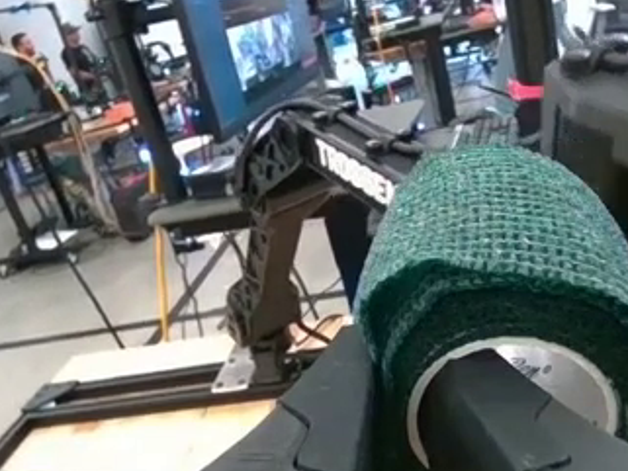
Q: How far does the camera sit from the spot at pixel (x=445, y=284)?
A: roughly 8.7 centimetres
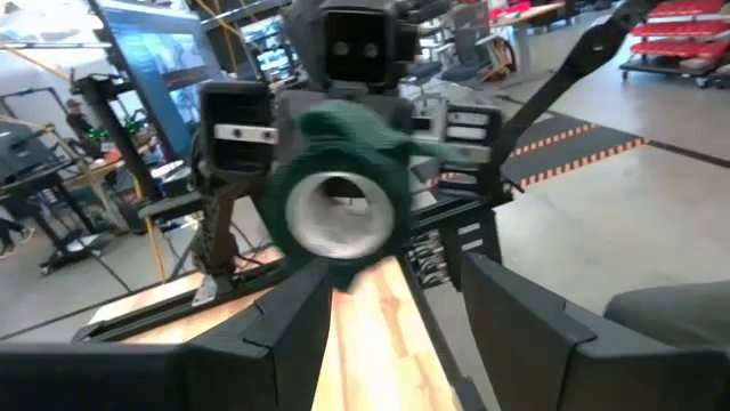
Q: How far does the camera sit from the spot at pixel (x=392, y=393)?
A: roughly 48.7 centimetres
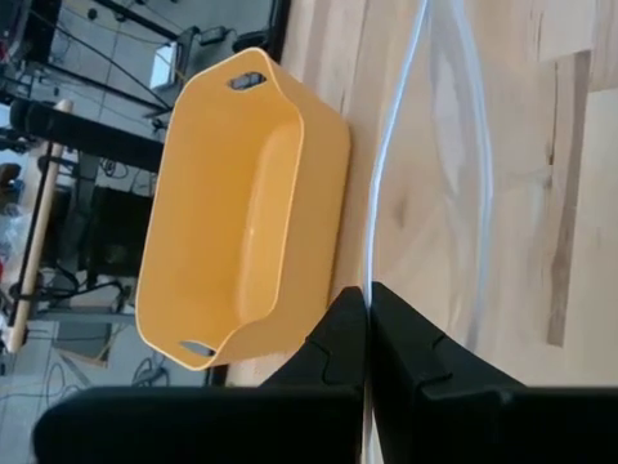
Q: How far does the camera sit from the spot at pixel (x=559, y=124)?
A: roughly 27.5 centimetres
